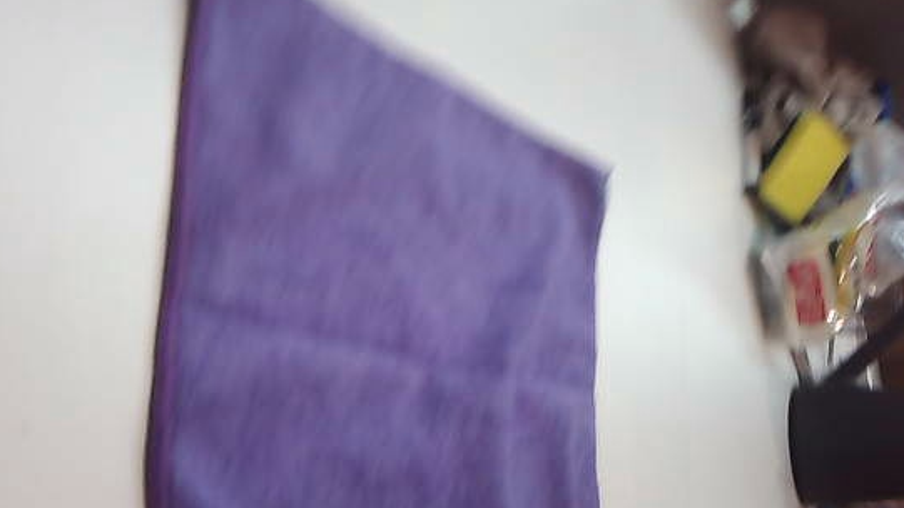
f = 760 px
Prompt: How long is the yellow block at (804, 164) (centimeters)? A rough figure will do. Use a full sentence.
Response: The estimate for the length of the yellow block at (804, 164) is 11 centimetres.

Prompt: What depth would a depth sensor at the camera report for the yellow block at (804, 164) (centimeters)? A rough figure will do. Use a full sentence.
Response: Relative to the camera, the yellow block at (804, 164) sits at a depth of 83 centimetres.

